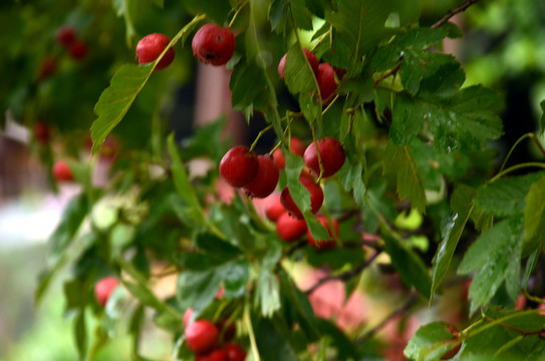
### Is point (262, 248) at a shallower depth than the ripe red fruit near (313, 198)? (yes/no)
No

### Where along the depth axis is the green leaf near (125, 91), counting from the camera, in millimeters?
Approx. 268 mm

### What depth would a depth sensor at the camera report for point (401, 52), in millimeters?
Approx. 266 mm

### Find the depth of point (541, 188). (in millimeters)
Approx. 238 mm

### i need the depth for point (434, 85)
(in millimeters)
Approx. 270 mm

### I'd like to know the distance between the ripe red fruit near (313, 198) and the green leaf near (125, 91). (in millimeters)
Approx. 60 mm

